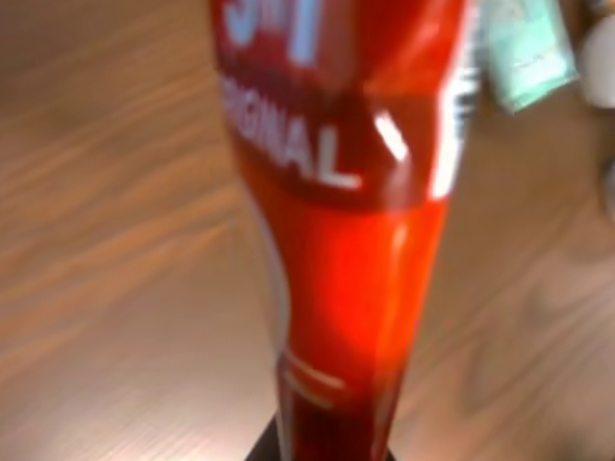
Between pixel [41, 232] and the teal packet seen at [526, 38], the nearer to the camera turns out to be pixel [41, 232].
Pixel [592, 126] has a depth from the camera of 46.3 centimeters.
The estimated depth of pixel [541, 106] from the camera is 43.7 centimeters.
